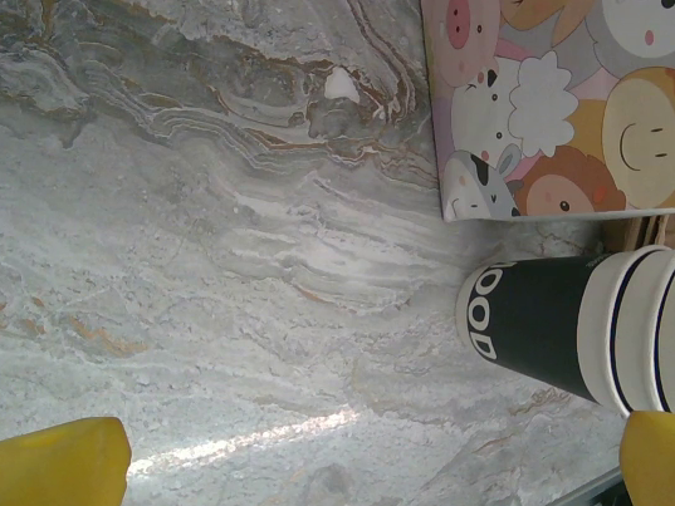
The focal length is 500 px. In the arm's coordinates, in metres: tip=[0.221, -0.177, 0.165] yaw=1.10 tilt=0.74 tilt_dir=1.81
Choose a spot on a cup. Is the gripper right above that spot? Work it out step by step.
Cup: pixel (632, 350)
Going straight down, the gripper lands at: (178, 337)
Gap right in the image ≈ 0.157 m
Gap up in the image ≈ -0.003 m
Image right, in the arm's axes = (cos(yaw), sin(yaw)) = (cos(1.10), sin(1.10)) = (0.454, 0.891)
Image up, in the arm's axes = (-sin(yaw), cos(yaw)) = (-0.891, 0.454)
Move = gap right × image right + gap up × image up = 0.157 × (0.454, 0.891) + (-0.003) × (-0.891, 0.454) = (0.074, 0.139) m
Goal = tip + move = (0.221, -0.177) + (0.074, 0.139) = (0.295, -0.038) m
Length of the move = √(0.074² + 0.139²) = 0.157 m
Lined up (within 0.02 m)? 0.157 ≥ 0.02, so no
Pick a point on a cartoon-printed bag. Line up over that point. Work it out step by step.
Cartoon-printed bag: pixel (593, 79)
Going straight down, the gripper lands at: (178, 337)
Gap right in the image ≈ 0.130 m
Gap up in the image ≈ 0.106 m
Image right, in the arm's axes = (cos(yaw), sin(yaw)) = (cos(1.10), sin(1.10)) = (0.454, 0.891)
Image up, in the arm's axes = (-sin(yaw), cos(yaw)) = (-0.891, 0.454)
Move = gap right × image right + gap up × image up = 0.130 × (0.454, 0.891) + 0.106 × (-0.891, 0.454) = (-0.035, 0.164) m
Goal = tip + move = (0.221, -0.177) + (-0.035, 0.164) = (0.186, -0.013) m
Length of the move = √((-0.035)² + 0.164²) = 0.168 m
Lined up already (within 0.02 m)? 0.168 ≥ 0.02, so no
